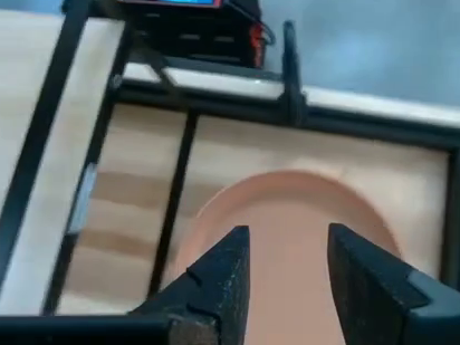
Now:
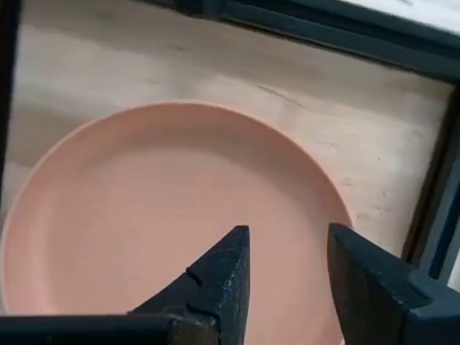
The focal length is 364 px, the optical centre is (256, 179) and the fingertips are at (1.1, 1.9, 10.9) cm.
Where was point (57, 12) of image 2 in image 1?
[212, 132]
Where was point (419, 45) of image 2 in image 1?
[419, 130]
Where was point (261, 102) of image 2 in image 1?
[328, 170]
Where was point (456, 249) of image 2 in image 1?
out of view
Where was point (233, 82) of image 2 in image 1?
[310, 160]
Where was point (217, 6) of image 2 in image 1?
[300, 120]
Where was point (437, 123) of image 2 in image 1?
[443, 177]
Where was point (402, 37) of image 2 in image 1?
[408, 126]
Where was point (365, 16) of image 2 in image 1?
[384, 117]
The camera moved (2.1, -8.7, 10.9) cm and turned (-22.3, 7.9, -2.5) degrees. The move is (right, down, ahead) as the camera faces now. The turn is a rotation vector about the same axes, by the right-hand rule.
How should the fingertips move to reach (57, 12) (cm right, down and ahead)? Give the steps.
In image 1: (212, 132)
Lens distortion: small
Without the rotation = (212, 132) rotated by (22.3, -7.9, 2.5) degrees = (155, -36)
Parallax in x = 155 − 57 = 98 px
Pixels from centre = 155 − 256 = -101 px
Depth = (focal length × move right − pixels from centre × move ahead) / parallax = (364 × 2.1 − (-101) × 10.9) / 98 = (764.4 − (-1100.9)) / 98 = 1865.3 / 98 = 19.0 cm
Right of the camera ≈ -10.6 cm
Down from the camera ≈ -8.8 cm
Offset = (right, down, depth) − fingertips = (-10.6, -8.8, 19.0) − (1.1, 1.9, 10.9) = (-11.7, -10.7, 8.1) cm
Between the fingers? no
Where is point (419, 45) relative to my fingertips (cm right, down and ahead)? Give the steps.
In image 1: (419, 130)
Lens distortion: small
Without the rotation = (419, 130) rotated by (22.3, -7.9, 2.5) degrees = (384, -16)
Parallax in y = -16 − 45 = -61 px
Pixels from centre = -16 − 179 = -195 px
Depth = (focal length × move down − pixels from centre × move ahead) / parallax = (364 × (-8.7) − (-195) × 10.9) / (-61) = (-3166.8 − (-2125.5)) / (-61) = -1041.3 / (-61) = 17.1 cm
Right of the camera = (x − centre x) × depth / focal length = (419 − 256) × 17.1 / 364 = 7.7 cm
Down from the camera = (y − centre y) × depth / focal length = (45 − 179) × 17.1 / 364 = -6.3 cm
Offset = (right, down, depth) − fingertips = (7.7, -6.3, 17.1) − (1.1, 1.9, 10.9) = (6.6, -8.2, 6.2) cm
Between the fingers? no
